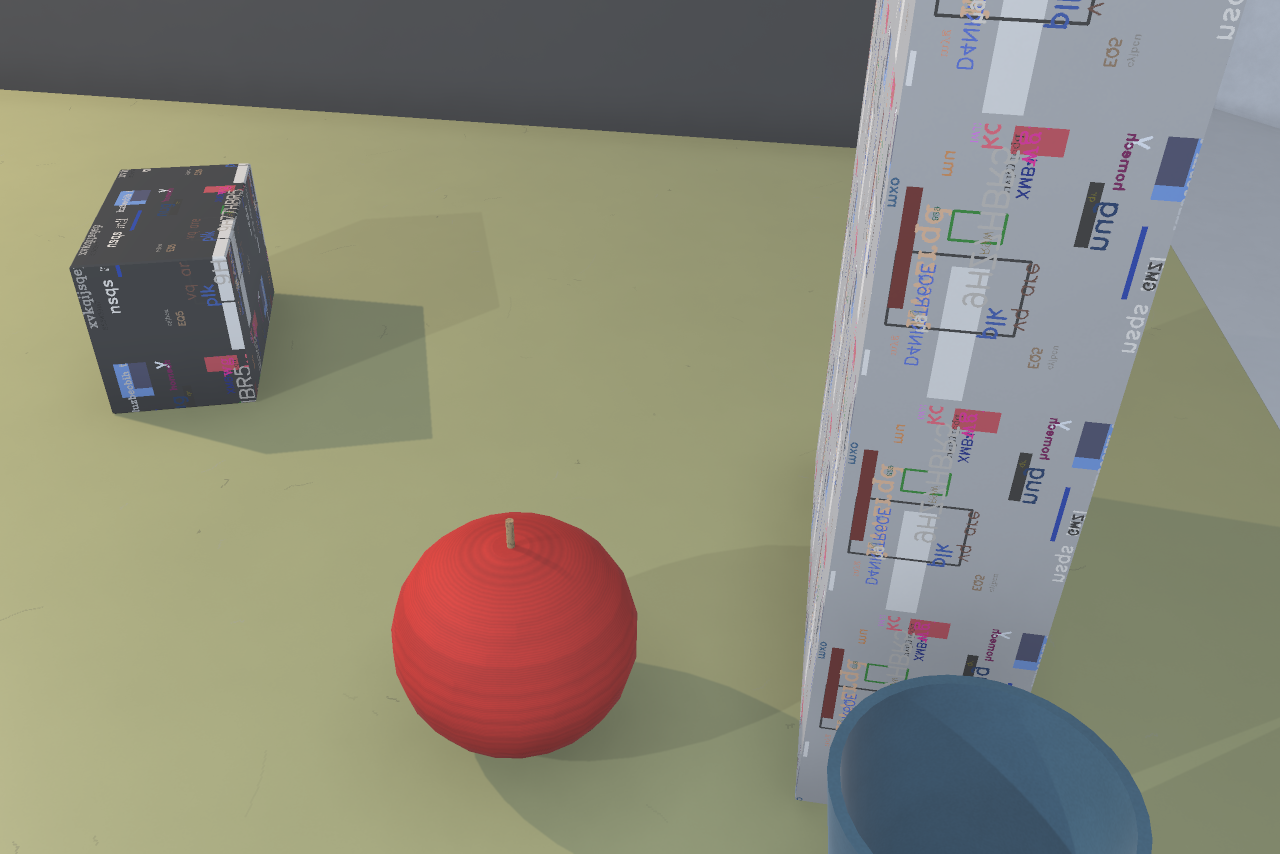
Q1. What depth would a depth sensor at the camera report for the spot at 889,689? (Unit: centimeters) Tell me briefly.
A1. Roughly 27.9 centimetres.

Q2. Taking the spot at 474,529 as the reference, how far behind it is the box at pixel 177,288 in depth? (Unit: centimeters) Tell me briefly.
A2. My estimate is 15.1 centimetres.

Q3. Which is more close to camera, the spot at 614,404 or the spot at 1050,551? Tell me briefly.
A3. Going with the spot at 1050,551.

Q4. Would you say the spot at 637,676 sits under 90 centimetres away from the camera?
A4. Yes.

Q5. From where this photo was taken, how far away is the spot at 227,366? (Unit: centimeters) Tell me briefly.
A5. 53.2 centimetres from the camera.

Q6. Estimate, in the real 3D scene, the distance from the box at pixel 177,288 to the spot at 474,529. (Unit: centimeters) Tell me briefly.
A6. About 23.9 centimetres apart.

Q7. What's the range from the camera to the spot at 299,281? (Unit: centimeters) Tell me briefly.
A7. It's about 65.5 centimetres away.

Q8. Can you measure the spot at 637,676 to the spot at 227,366? (Unit: centimeters) Tell me briefly.
A8. Roughly 26.6 centimetres.

